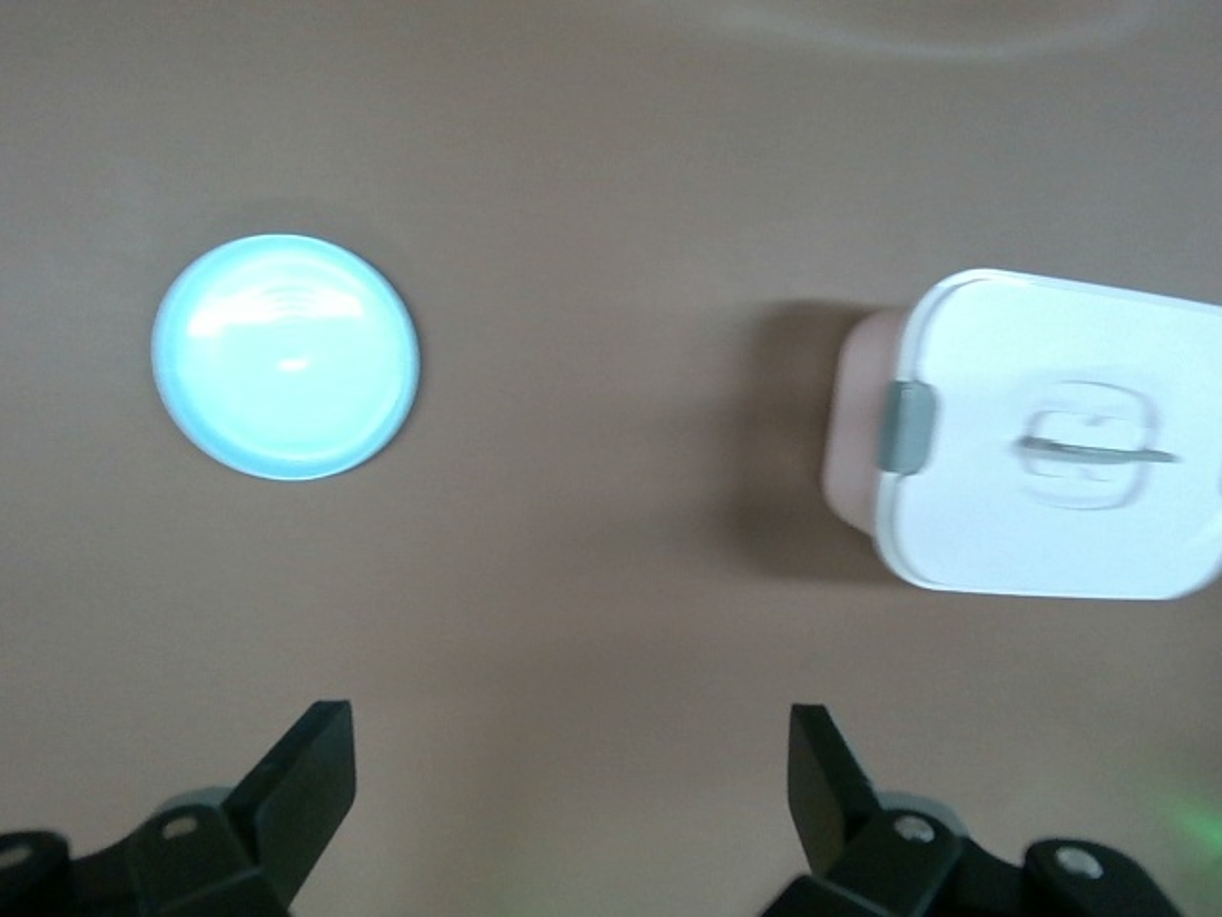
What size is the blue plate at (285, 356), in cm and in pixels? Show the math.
Actual size ≈ 19.3 cm
Edge pixels: (151, 358), (419, 358)
Size in pixels = 419 - 151 = 268 px
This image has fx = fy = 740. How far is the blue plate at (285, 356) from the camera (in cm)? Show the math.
Depth = focal length · actual size / size in pixels = 740 · 19.3 / 268 = 53.3 cm
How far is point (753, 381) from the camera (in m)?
0.66
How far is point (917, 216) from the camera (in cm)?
66.4
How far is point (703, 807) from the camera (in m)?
0.71
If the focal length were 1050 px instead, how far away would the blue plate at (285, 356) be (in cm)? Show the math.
Depth = focal length · actual size / size in pixels = 1050 · 19.3 / 268 = 75.6 cm
